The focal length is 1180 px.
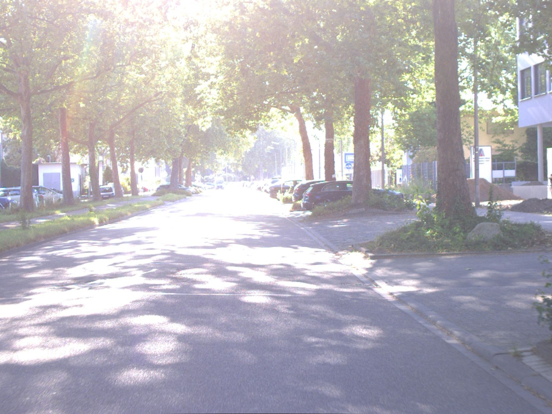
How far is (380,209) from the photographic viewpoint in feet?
147

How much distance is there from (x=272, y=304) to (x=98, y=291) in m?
2.92

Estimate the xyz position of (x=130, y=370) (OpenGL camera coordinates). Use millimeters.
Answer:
(-1184, -1322, -9639)

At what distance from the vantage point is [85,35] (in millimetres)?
44593

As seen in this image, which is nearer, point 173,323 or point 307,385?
point 307,385

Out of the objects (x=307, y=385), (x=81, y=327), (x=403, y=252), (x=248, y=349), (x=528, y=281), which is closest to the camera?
(x=307, y=385)

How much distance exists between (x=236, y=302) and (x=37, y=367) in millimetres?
5709

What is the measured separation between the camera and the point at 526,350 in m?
10.2

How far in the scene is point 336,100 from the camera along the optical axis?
170ft

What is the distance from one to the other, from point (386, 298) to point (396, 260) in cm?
660

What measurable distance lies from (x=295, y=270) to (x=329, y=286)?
310cm

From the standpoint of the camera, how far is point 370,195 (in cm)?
4545

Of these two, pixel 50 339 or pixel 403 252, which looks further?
pixel 403 252

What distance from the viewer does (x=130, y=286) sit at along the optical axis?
55.7 feet

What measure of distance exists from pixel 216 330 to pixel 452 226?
13.8 m

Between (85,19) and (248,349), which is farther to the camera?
(85,19)

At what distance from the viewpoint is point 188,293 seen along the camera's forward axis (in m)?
15.9

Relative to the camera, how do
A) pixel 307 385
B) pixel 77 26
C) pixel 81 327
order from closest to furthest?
pixel 307 385
pixel 81 327
pixel 77 26

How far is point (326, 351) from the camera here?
1084 cm

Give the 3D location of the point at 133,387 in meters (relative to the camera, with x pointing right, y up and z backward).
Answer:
(-1.05, -1.32, -8.71)

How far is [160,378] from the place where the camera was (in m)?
9.09

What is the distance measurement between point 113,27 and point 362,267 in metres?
29.6

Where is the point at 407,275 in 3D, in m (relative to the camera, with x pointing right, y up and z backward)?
(2.18, -1.13, -19.66)
